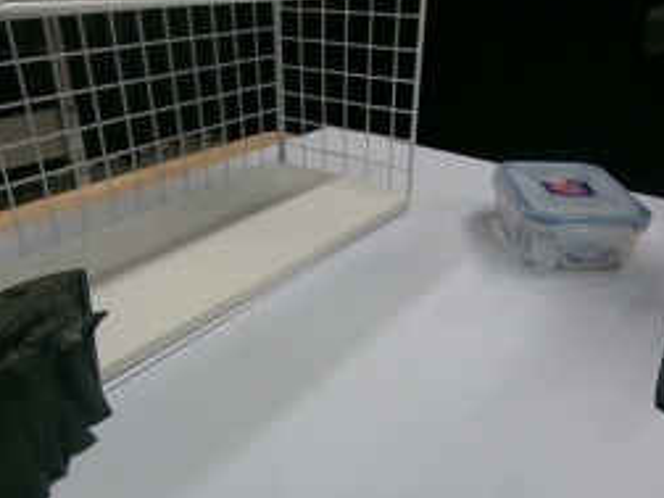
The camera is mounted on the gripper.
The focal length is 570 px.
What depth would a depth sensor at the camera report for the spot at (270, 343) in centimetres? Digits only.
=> 34.6
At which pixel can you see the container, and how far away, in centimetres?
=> (567, 214), 41.1 centimetres
